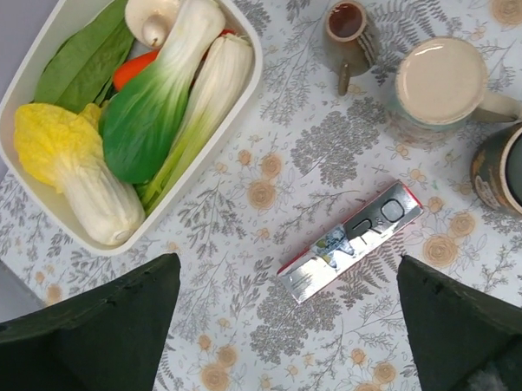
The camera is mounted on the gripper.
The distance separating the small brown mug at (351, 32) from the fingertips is 0.31 metres.
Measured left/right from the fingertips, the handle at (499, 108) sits 0.20 metres to the right.
